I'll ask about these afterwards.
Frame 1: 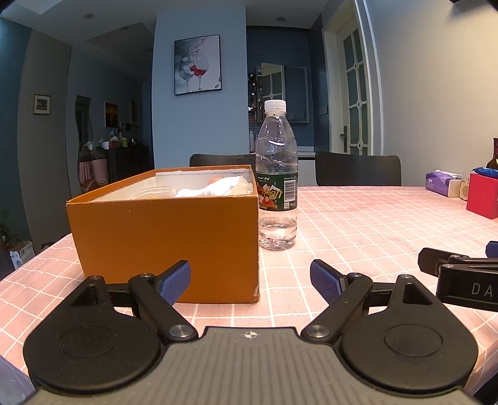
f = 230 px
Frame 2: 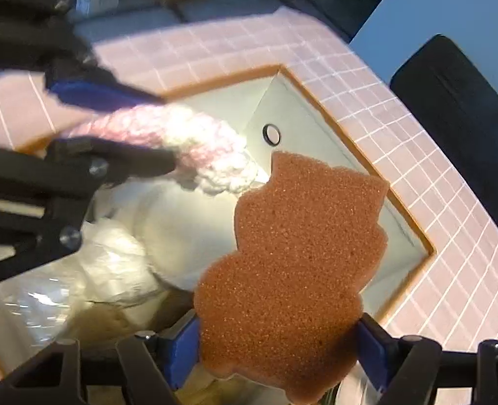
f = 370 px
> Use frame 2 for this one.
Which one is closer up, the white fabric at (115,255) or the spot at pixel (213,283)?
The spot at pixel (213,283)
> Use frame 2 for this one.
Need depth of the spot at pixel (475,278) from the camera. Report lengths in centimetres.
42 cm
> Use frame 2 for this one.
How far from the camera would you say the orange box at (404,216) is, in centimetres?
27 cm
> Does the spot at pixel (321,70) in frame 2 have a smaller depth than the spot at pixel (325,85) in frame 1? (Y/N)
Y
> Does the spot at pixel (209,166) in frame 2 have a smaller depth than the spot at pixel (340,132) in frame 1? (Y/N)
Y
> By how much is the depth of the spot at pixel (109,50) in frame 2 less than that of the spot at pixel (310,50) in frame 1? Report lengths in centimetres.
174 cm
